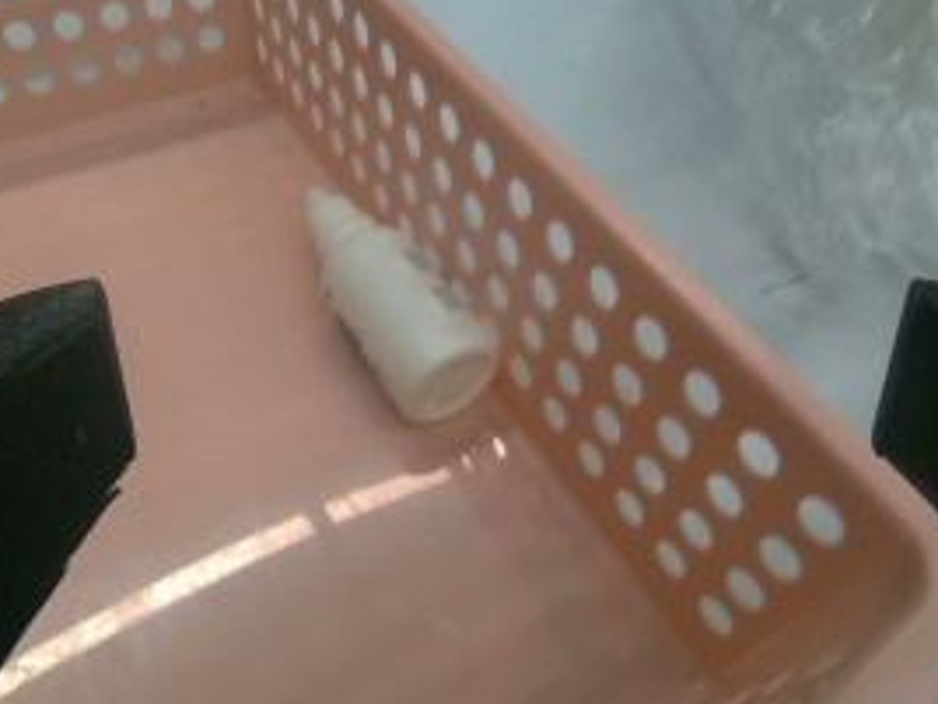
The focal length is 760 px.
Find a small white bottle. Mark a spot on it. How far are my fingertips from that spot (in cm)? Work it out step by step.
Where the fingertips would meet: at (499, 321), depth: about 10.8 cm
Small white bottle: at (404, 309), depth: about 19.8 cm
Ahead = object depth - fingertip depth = 19.8 - 10.8 = 9.0 cm
Right of the fingertips: about -2.1 cm
Down from the fingertips: about -0.7 cm
Straight-line distance = sqrt(ahead^2 + right^2 + down^2) = sqrt(9.0^2 + (-2.1)^2 + (-0.7)^2) = 9.3 cm
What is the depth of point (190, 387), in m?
0.21
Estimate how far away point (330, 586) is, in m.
0.18
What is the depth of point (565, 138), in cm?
29.2
